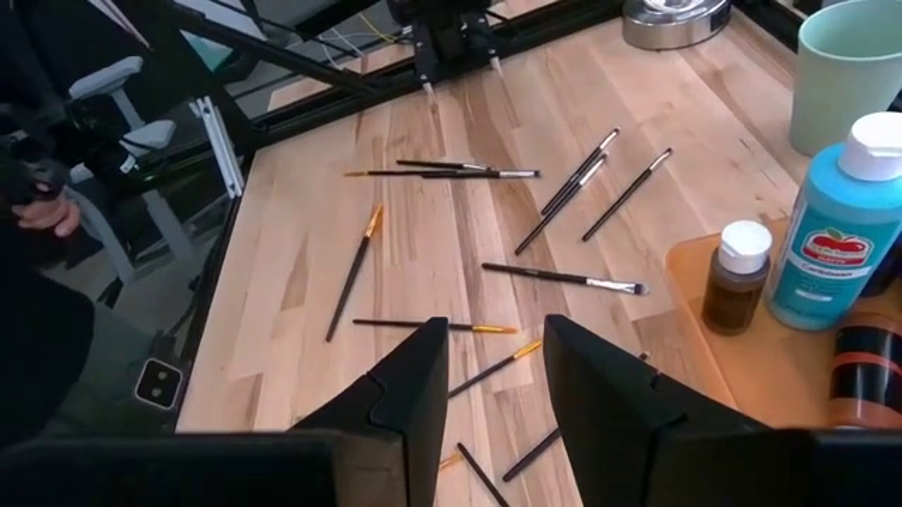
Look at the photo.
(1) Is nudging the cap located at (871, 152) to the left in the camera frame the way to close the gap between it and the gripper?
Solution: Yes.
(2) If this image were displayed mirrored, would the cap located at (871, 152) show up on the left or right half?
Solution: Left.
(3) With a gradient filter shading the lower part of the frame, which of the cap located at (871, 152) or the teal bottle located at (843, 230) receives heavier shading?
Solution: The teal bottle.
